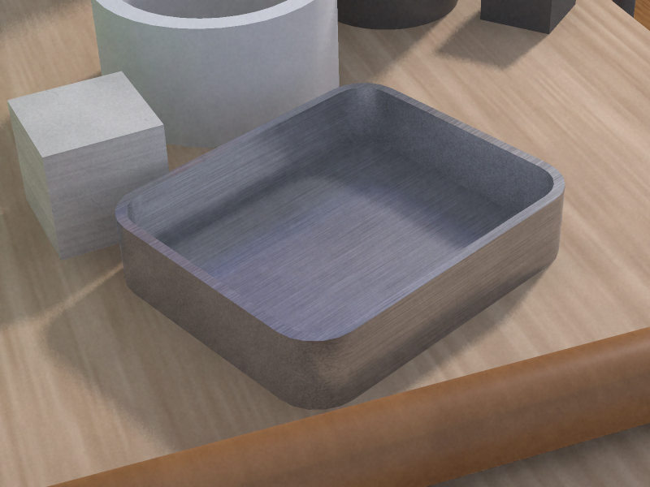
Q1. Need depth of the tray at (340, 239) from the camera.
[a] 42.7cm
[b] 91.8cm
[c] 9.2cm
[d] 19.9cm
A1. a

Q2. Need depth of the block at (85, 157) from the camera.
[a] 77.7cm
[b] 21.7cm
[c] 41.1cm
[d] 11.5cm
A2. c

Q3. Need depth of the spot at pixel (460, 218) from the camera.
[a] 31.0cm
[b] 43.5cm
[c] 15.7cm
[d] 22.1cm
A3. b

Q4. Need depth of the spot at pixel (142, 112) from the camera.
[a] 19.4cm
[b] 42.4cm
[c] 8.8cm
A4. b

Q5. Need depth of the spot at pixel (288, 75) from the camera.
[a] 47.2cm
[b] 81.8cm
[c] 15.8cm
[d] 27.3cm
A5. a

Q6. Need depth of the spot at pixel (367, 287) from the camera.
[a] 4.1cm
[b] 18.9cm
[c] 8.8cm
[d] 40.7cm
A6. d

